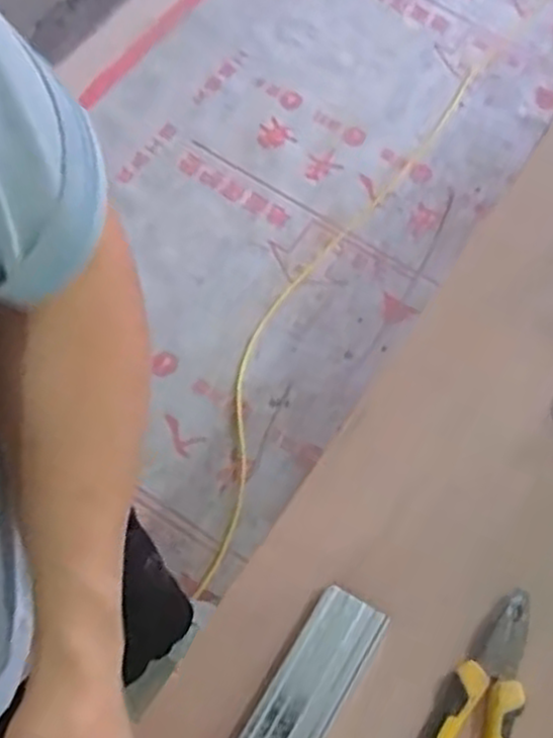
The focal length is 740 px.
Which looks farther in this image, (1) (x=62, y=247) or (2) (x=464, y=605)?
(2) (x=464, y=605)

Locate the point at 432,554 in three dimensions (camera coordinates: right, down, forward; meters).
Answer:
(0.122, 0.146, 0.565)

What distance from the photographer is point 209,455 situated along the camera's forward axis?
1.376 metres

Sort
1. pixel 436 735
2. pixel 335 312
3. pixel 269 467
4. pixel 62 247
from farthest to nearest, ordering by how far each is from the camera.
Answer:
pixel 335 312 > pixel 269 467 > pixel 436 735 > pixel 62 247

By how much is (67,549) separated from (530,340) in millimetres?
447

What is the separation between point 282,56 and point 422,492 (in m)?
1.401

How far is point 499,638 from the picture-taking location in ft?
1.694

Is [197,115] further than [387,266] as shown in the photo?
Yes

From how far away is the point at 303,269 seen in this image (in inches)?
60.39

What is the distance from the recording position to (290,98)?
1.729 m

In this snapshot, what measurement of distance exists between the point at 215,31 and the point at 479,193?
2.393ft

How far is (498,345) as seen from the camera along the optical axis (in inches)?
25.64

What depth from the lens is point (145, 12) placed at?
67.90 inches

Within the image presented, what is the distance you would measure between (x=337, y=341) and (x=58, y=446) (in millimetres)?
1143

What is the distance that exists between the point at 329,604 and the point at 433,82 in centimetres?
149.4

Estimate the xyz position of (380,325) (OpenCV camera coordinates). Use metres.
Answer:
(0.212, -0.087, 1.500)

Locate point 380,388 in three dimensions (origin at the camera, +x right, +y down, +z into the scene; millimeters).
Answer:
(90, 17, 632)

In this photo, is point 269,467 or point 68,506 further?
point 269,467

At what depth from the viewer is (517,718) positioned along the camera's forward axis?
0.489 meters

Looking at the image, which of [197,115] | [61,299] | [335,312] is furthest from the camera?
[197,115]

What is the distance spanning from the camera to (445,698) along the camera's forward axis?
0.500 meters

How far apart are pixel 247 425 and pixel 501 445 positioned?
2.718ft

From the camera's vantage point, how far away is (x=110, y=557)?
380 millimetres
